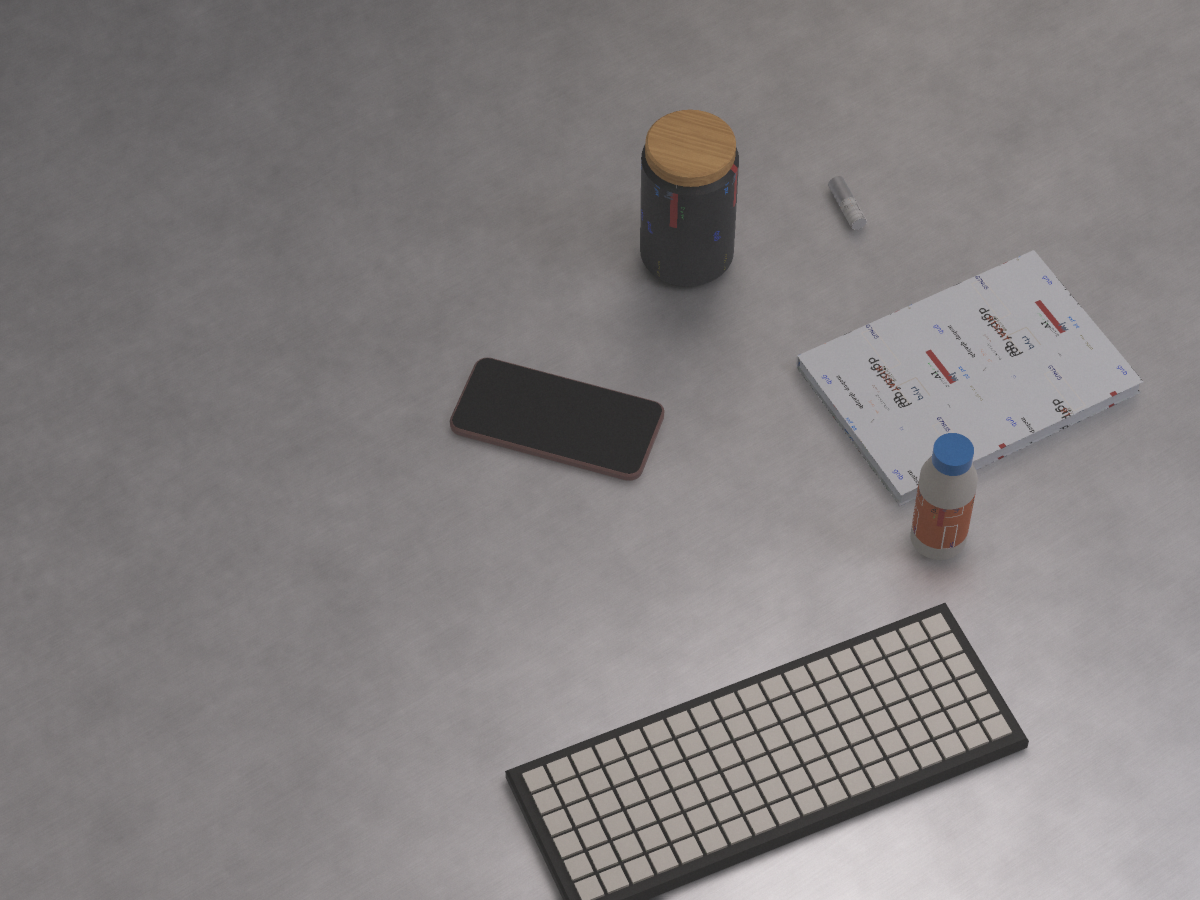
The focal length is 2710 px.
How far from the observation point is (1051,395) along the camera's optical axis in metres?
2.147

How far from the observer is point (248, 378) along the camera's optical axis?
2179 millimetres

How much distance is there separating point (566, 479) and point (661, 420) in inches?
3.60

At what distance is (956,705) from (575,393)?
0.404 metres

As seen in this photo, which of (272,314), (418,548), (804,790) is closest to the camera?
(804,790)

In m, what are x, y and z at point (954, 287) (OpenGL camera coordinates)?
(0.289, 0.133, -2.211)

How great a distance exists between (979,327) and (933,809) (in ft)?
1.423

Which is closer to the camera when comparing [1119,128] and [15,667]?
[15,667]

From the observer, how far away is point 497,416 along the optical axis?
7.040ft

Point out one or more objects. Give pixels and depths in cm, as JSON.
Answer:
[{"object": "battery", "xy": [847, 203], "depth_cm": 226.6}, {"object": "phone", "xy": [557, 418], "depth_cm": 214.4}]

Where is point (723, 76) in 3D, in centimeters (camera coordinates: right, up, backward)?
(10.8, 32.6, -236.9)

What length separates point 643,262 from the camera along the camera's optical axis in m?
2.239

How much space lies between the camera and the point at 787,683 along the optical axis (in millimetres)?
1996

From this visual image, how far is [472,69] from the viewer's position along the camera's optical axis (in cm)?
237.5

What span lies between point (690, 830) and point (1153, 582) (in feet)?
1.375

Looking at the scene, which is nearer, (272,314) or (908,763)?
(908,763)

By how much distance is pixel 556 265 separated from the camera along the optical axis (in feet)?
7.369

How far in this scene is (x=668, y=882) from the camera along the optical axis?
1.903 metres
